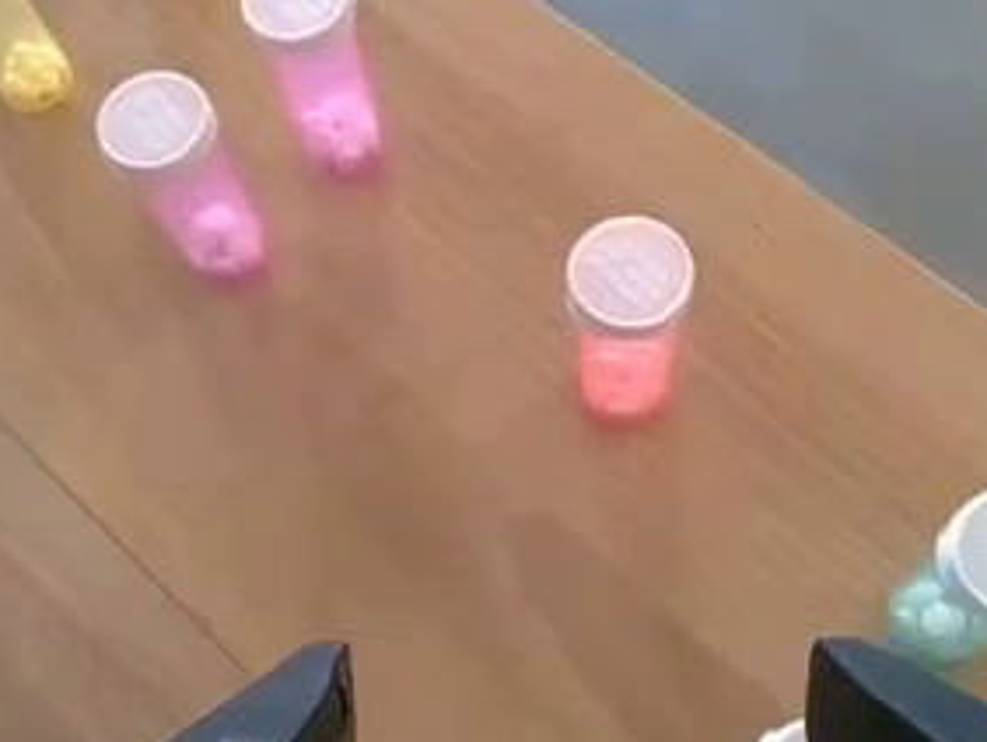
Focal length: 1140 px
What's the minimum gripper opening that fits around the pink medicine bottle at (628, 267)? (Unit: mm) 22 mm
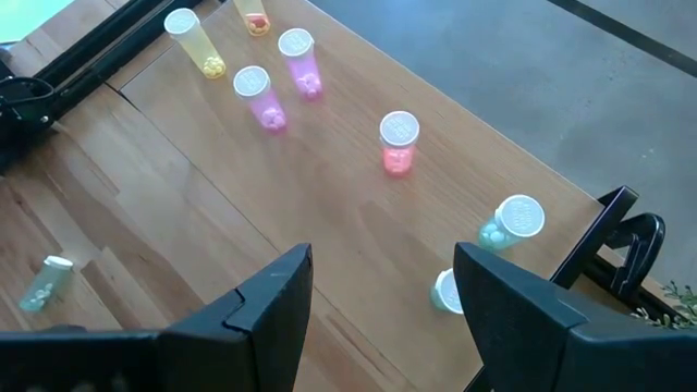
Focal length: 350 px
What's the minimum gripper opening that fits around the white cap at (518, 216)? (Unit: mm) 27 mm
